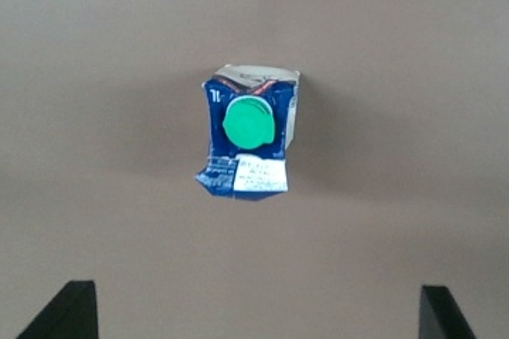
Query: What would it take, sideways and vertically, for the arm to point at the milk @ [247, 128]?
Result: 2.1 centimetres left / 1.8 centimetres up
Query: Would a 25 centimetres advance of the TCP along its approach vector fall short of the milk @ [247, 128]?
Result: no
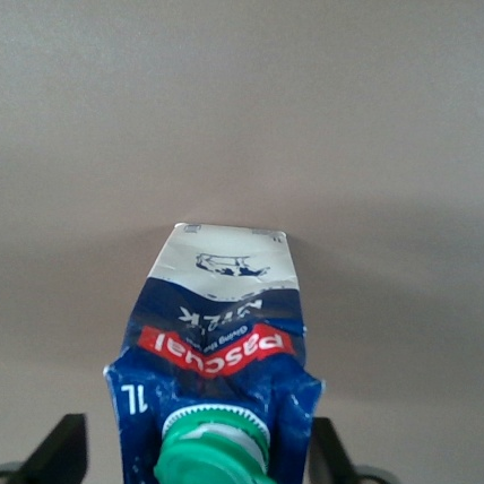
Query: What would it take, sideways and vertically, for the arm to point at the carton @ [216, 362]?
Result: 0.6 centimetres right / 3.3 centimetres up
